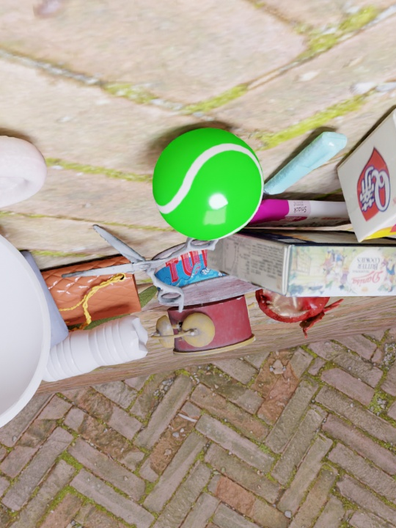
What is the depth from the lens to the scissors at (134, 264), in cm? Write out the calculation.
Opposite edges: (63, 275), (183, 308)
Real size across the view ≈ 11.2 cm
Size in the image = √((183 - 63)² + (308 - 275)²) = 124 px
Focal length ≈ 670 px
Distance = focal length × real size / size in the image = 670 × 11.2 / 124 = 60.5 cm
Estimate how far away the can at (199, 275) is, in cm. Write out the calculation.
Opposite edges: (155, 273), (257, 288)
Real size across the view ≈ 10.9 cm
Size in the image = √((257 - 155)² + (288 - 273)²) = 103 px
Distance = focal length × real size / size in the image = 670 × 10.9 / 103 = 70.9 cm
